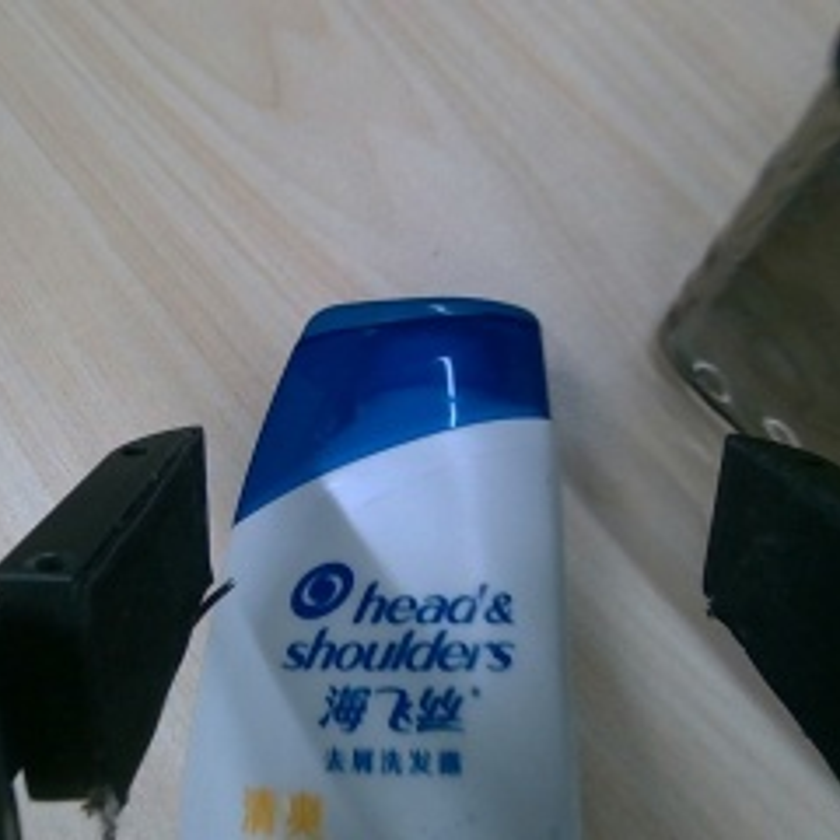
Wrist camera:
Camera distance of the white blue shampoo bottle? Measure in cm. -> 10.6 centimetres, roughly.
